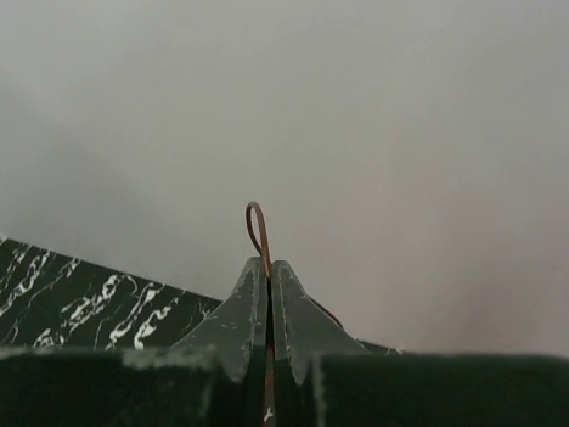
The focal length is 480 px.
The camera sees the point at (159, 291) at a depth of 0.739 m.
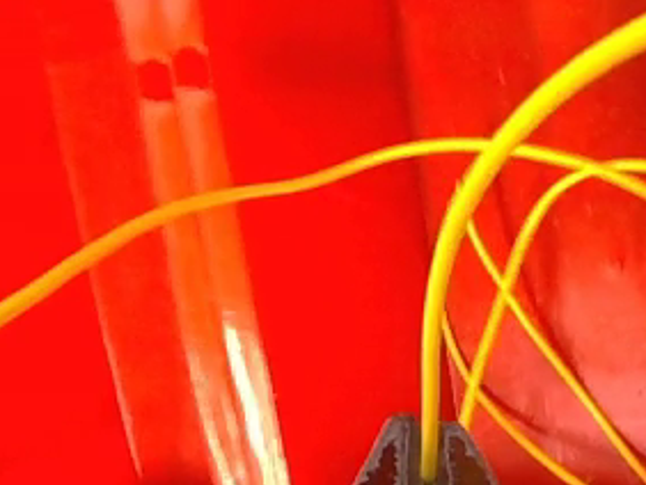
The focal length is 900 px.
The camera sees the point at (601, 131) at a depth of 0.206 m.
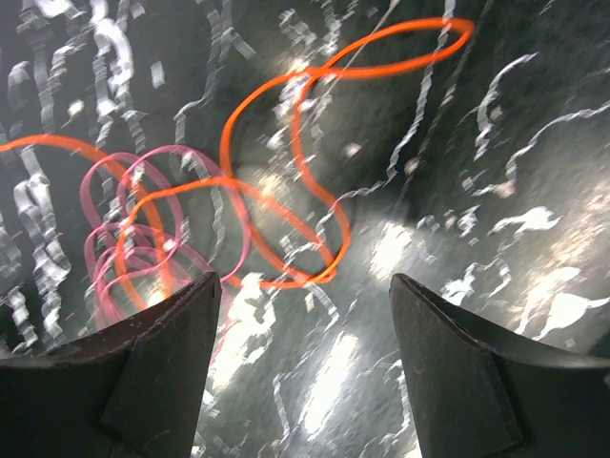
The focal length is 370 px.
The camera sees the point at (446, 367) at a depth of 0.090 m.
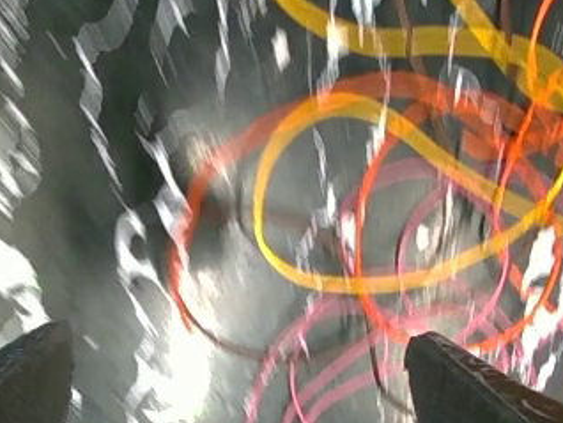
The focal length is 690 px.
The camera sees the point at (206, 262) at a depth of 0.250 m.
